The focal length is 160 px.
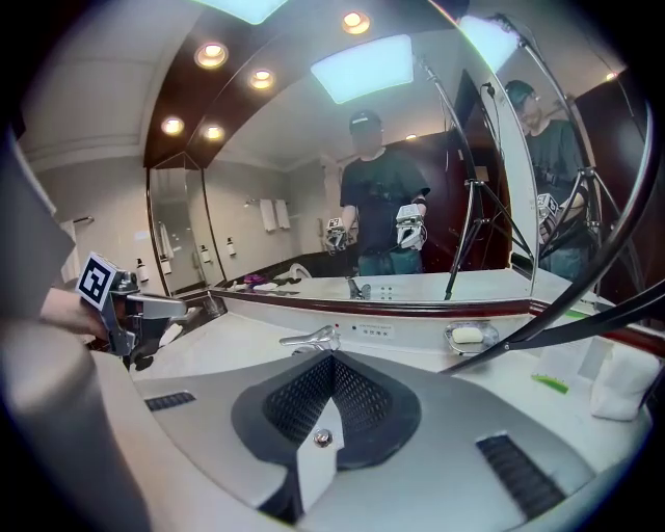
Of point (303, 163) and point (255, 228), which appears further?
point (303, 163)

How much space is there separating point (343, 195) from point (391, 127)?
1.264m

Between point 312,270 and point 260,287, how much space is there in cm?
101.4

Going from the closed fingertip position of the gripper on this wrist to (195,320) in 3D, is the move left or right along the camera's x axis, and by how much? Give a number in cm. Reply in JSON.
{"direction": "left", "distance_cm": 84.8}

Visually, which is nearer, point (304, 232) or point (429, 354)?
point (429, 354)

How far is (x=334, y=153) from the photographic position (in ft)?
5.977

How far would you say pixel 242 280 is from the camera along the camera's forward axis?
148.3 cm

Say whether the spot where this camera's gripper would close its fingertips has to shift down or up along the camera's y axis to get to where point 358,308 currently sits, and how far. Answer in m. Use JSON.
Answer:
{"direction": "down", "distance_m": 0.044}

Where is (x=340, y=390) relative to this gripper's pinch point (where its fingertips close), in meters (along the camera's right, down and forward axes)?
(0.011, 0.029, -0.015)

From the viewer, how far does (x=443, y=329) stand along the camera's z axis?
29.3 centimetres

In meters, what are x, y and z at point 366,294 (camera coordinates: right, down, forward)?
(0.115, 0.092, 0.551)

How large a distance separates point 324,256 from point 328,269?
0.635ft

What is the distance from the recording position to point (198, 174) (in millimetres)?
1045

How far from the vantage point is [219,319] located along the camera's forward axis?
0.739m

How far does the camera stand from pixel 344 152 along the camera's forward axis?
1.813 m

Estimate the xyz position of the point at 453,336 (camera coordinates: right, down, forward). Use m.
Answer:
(0.229, 0.129, 0.245)

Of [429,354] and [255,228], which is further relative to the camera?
[255,228]

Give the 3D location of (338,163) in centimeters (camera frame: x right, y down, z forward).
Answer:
(5.8, -145.4, 192.8)

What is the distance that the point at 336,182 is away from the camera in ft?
6.637

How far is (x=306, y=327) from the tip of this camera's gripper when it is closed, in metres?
0.425

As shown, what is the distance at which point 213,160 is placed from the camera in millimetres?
1141

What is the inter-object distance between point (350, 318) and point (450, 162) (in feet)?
5.177

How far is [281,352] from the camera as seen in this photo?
435 millimetres

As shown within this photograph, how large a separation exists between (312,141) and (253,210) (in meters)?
1.055

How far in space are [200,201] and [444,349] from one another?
1851 millimetres

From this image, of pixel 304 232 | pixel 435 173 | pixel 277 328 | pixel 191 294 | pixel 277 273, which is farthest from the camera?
pixel 304 232

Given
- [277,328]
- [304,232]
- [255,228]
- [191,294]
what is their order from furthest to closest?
[304,232]
[255,228]
[191,294]
[277,328]
